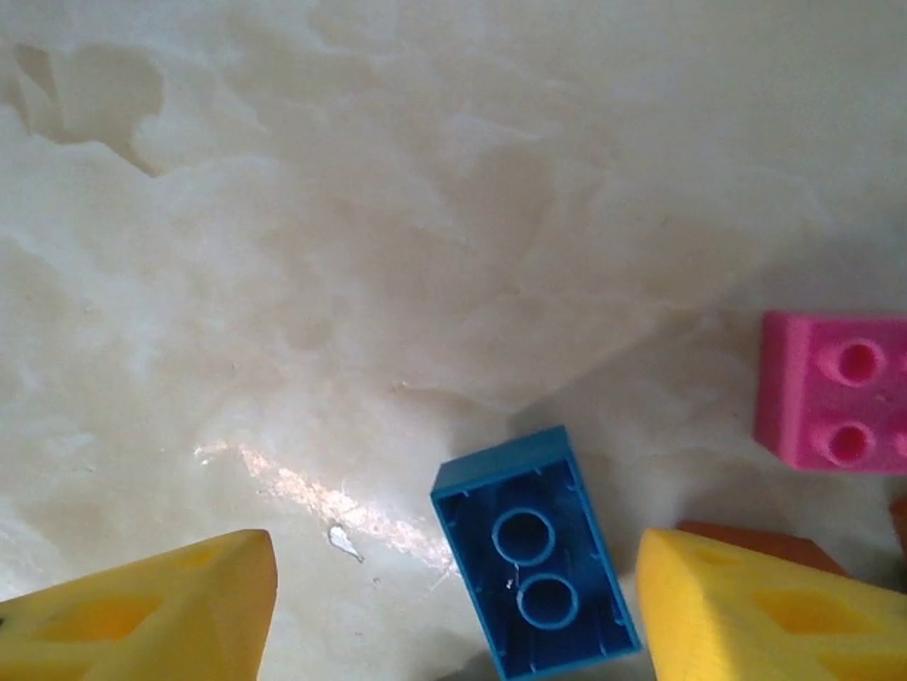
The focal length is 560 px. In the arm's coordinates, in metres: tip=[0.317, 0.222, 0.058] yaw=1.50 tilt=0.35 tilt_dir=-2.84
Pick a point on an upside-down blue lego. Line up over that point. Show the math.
Upside-down blue lego: pixel (539, 598)
Going straight down, the gripper lands at: (473, 491)
Offset right in the image ≈ 0.014 m
Offset up in the image ≈ -0.025 m
Image right, in the arm's axes = (cos(yaw), sin(yaw)) = (cos(1.50), sin(1.50)) = (0.071, 0.997)
Image up, in the arm's axes = (-sin(yaw), cos(yaw)) = (-0.997, 0.071)
Move = offset right · image right + offset up · image up = 0.014 · (0.071, 0.997) + (-0.025) · (-0.997, 0.071) = (0.026, 0.012) m
Target = tip + move = (0.317, 0.222) + (0.026, 0.012) = (0.343, 0.234) m
Length of the move = √(0.026² + 0.012²) = 0.029 m
Lined up before moving (within 0.02 m)? 0.029 ≥ 0.02, so no
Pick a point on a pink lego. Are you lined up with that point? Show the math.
Pink lego: pixel (835, 390)
Going straight down, the gripper lands at: (473, 491)
Offset right in the image ≈ 0.071 m
Offset up in the image ≈ 0.024 m
Image right, in the arm's axes = (cos(yaw), sin(yaw)) = (cos(1.50), sin(1.50)) = (0.071, 0.997)
Image up, in the arm's axes = (-sin(yaw), cos(yaw)) = (-0.997, 0.071)
Move = offset right · image right + offset up · image up = 0.071 · (0.071, 0.997) + 0.024 · (-0.997, 0.071) = (-0.019, 0.072) m
Target = tip + move = (0.317, 0.222) + (-0.019, 0.072) = (0.298, 0.294) m
Length of the move = √((-0.019)² + 0.072²) = 0.074 m
Lined up (within 0.02 m)? 0.074 ≥ 0.02, so no
